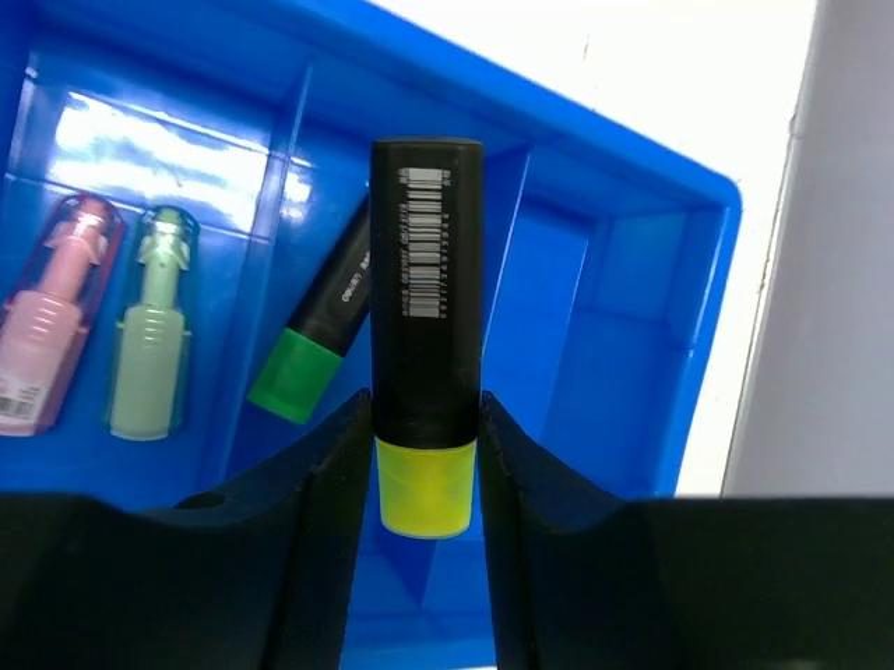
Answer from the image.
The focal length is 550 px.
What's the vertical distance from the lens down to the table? 0.24 m
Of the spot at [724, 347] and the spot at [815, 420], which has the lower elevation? the spot at [724, 347]
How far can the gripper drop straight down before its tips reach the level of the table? 0.10 m
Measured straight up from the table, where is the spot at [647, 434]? 0.07 m
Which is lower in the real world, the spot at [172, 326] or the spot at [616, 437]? the spot at [172, 326]
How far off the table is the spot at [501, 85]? 0.08 m
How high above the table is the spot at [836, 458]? 0.04 m
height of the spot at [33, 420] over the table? 0.02 m
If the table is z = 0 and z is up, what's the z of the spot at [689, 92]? 0.00 m
